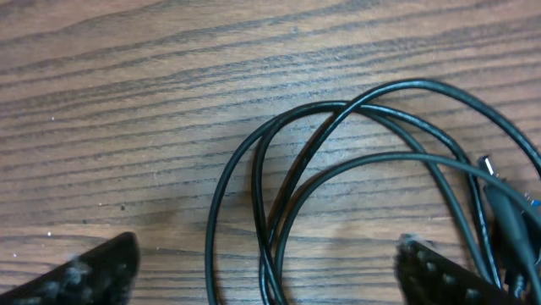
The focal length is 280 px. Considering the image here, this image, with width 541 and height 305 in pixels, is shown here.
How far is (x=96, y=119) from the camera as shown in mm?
141

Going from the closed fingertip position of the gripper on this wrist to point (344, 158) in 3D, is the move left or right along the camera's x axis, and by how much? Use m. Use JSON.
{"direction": "right", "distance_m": 0.039}

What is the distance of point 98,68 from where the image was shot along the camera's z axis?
0.143m

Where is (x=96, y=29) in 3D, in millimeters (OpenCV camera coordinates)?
(-92, -65, 144)

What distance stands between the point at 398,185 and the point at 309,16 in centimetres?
10.0

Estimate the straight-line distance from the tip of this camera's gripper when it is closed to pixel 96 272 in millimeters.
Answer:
51

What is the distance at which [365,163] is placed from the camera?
0.141 metres

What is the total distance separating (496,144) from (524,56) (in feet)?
0.165

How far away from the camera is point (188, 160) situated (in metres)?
0.140

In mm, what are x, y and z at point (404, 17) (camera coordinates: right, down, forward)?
(72, -73, 146)

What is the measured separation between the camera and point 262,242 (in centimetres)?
13.4

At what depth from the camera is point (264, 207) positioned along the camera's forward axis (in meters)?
0.139

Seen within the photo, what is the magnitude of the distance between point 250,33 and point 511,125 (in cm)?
14.3

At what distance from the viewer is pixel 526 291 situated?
133 mm

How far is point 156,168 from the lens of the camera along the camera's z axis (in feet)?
0.459

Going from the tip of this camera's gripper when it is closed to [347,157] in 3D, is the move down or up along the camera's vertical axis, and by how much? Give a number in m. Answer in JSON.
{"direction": "up", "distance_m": 0.032}

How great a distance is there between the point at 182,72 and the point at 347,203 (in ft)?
0.358

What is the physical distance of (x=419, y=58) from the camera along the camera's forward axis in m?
0.145

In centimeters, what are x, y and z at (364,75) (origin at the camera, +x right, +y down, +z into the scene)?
(4.9, -4.0, 14.4)

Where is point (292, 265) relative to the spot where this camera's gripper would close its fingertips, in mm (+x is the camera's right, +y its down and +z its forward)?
(12, 23, 43)

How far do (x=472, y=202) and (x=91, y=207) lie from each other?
0.195 metres

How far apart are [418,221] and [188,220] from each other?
0.117 meters
